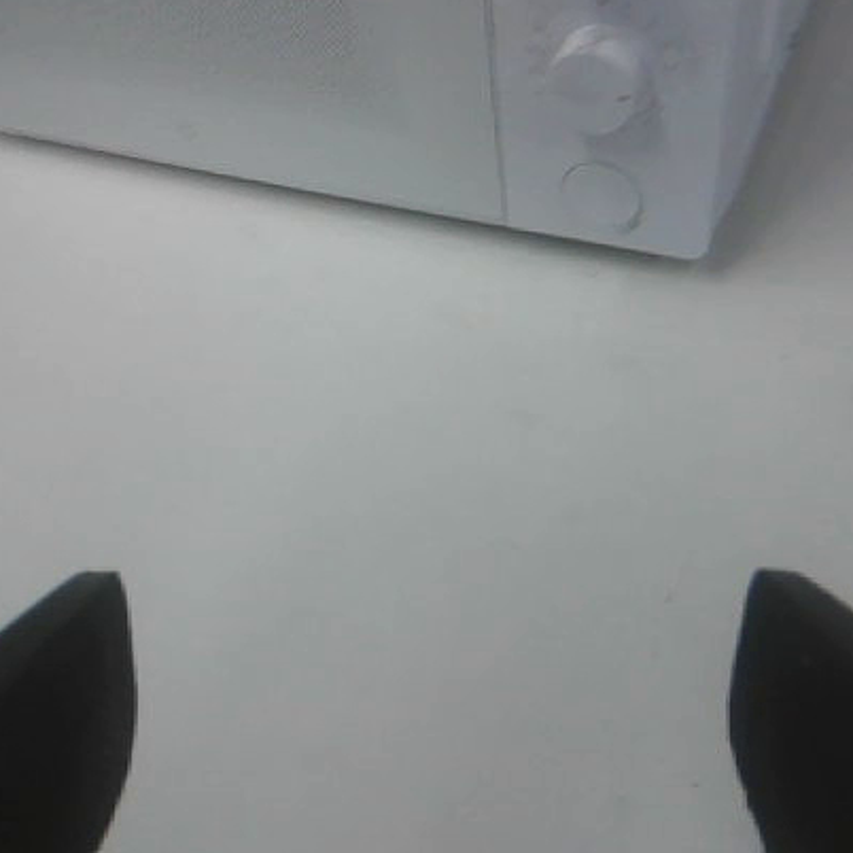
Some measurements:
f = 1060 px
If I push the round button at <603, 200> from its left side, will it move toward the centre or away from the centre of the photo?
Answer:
Away from the centre.
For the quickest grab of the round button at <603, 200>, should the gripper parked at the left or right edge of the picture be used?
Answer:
Right.
